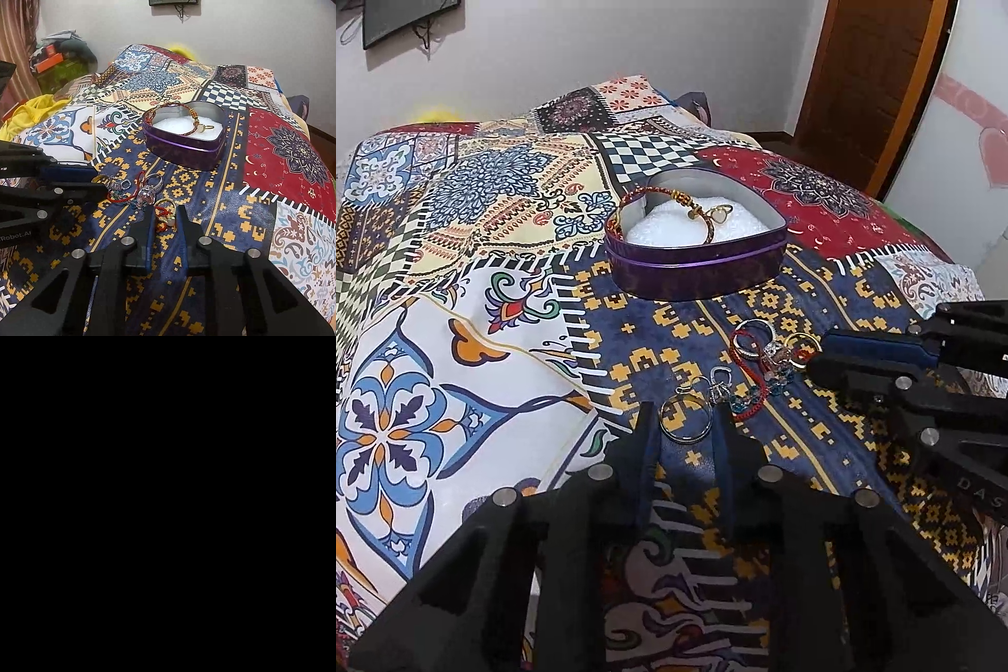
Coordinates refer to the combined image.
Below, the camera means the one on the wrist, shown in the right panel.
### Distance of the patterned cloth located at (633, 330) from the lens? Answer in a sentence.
Measured from the camera, the patterned cloth located at (633, 330) is 15.7 centimeters away.

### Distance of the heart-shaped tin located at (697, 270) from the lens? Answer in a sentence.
Measured from the camera, the heart-shaped tin located at (697, 270) is 15.3 centimeters away.

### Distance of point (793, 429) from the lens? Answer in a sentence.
Measured from the camera, point (793, 429) is 12.3 centimeters away.

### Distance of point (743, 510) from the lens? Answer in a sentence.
Measured from the camera, point (743, 510) is 6.8 centimeters away.

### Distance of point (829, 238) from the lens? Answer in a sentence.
Measured from the camera, point (829, 238) is 20.2 centimeters away.

